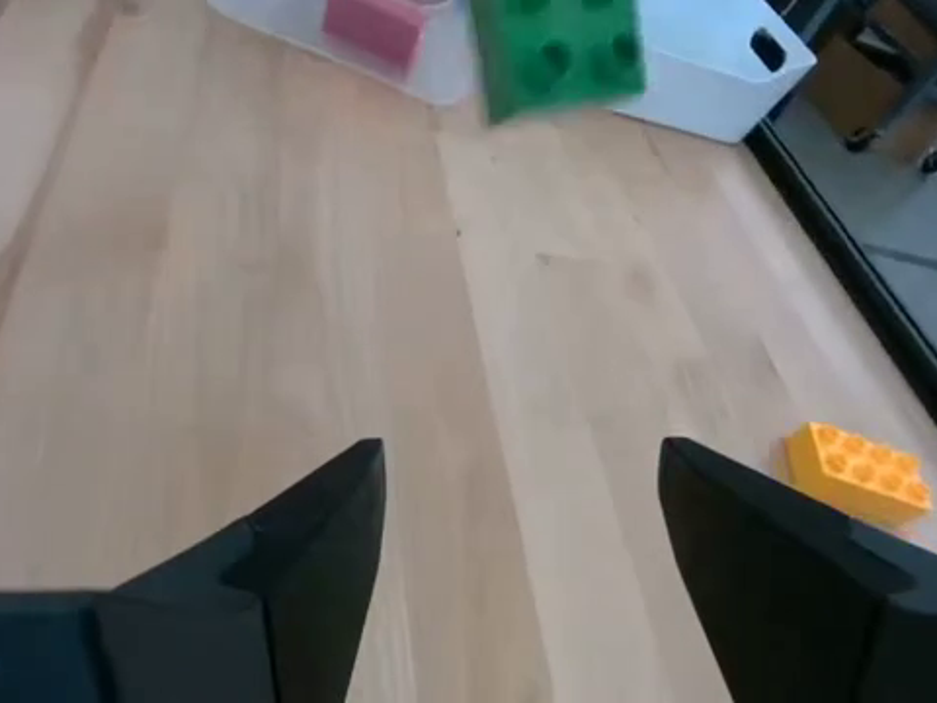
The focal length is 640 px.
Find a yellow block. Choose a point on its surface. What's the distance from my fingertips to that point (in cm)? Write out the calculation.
Where the fingertips would meet: at (521, 464), depth ≈ 10.9 cm
Yellow block: at (857, 475), depth ≈ 28.6 cm
Ahead = object depth - fingertip depth = 28.6 - 10.9 = 17.7 cm
Right of the fingertips ≈ 17.1 cm
Down from the fingertips ≈ 3.6 cm
Straight-line distance = sqrt(ahead^2 + right^2 + down^2) = sqrt(17.7^2 + 17.1^2 + 3.6^2) = 24.9 cm
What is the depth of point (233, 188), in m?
0.284
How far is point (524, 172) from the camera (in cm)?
37.7
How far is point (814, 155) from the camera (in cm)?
272.5
